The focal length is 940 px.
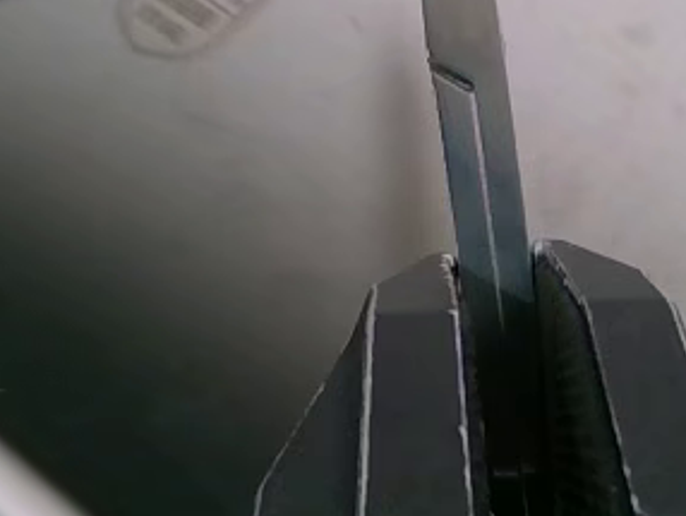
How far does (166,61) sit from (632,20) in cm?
7.8

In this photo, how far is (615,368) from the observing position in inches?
2.73

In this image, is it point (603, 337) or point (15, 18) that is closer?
point (603, 337)

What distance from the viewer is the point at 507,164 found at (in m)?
0.10

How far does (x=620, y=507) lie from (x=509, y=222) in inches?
1.52

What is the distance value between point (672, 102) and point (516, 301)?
0.07 meters

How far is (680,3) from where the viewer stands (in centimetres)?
15.8

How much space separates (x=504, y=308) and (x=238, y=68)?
78 millimetres

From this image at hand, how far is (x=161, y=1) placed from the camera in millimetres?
158

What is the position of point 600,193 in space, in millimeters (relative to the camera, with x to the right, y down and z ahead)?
(39, -10, 142)

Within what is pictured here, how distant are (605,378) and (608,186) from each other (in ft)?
0.26

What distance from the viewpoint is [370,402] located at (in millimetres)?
69

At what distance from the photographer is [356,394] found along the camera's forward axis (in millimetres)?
71

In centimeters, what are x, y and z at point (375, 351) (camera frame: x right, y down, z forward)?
(0.3, 0.7, 7.4)

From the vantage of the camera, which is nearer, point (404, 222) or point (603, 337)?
point (603, 337)

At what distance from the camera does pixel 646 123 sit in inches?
5.80

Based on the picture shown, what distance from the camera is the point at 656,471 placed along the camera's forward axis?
0.204ft

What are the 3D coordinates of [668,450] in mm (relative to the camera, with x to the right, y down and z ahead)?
(22, 13, 64)

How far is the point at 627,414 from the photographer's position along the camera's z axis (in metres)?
0.07
